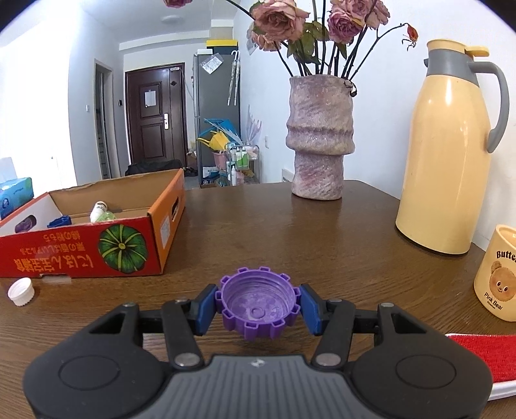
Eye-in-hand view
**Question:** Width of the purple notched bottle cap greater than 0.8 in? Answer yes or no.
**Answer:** Yes.

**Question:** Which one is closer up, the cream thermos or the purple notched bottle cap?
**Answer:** The closer one is the purple notched bottle cap.

